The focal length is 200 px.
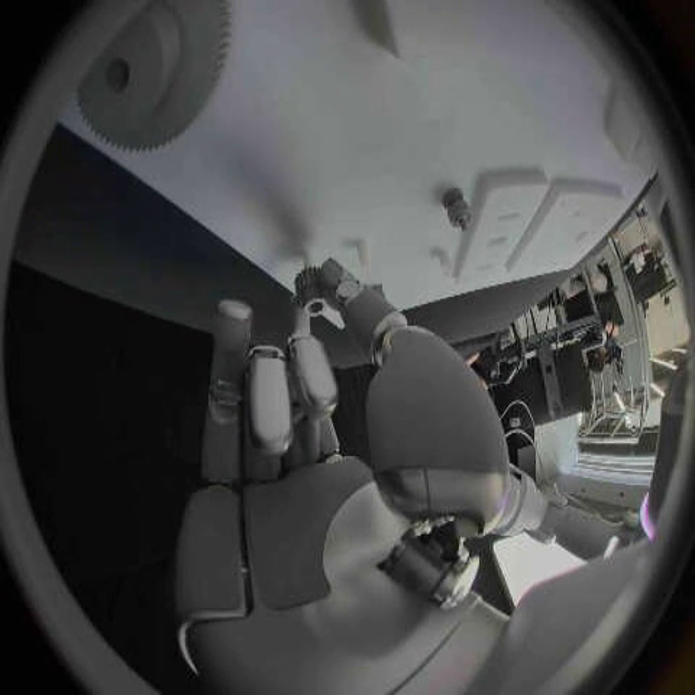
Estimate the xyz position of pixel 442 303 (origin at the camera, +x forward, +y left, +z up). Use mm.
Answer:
(267, -149, 51)

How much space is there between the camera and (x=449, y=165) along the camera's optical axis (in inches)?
3.05

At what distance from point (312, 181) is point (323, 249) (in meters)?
0.050

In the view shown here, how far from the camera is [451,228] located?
12.2 cm

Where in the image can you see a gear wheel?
(151,74)

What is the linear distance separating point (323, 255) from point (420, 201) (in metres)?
0.074

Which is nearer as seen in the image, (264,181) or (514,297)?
(264,181)

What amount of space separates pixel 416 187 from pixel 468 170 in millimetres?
32

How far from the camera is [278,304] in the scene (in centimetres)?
21.3

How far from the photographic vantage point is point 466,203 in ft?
0.299

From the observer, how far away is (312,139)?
0.065 m

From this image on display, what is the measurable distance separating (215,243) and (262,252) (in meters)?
0.036

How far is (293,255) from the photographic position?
13.4cm

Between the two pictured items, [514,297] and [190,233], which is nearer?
[190,233]

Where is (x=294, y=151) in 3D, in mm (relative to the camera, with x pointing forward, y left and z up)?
(69, 21, 69)

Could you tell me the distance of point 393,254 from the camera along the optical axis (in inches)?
5.82

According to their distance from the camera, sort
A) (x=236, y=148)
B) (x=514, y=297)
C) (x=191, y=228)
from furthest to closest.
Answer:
(x=514, y=297)
(x=191, y=228)
(x=236, y=148)

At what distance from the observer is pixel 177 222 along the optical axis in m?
0.087
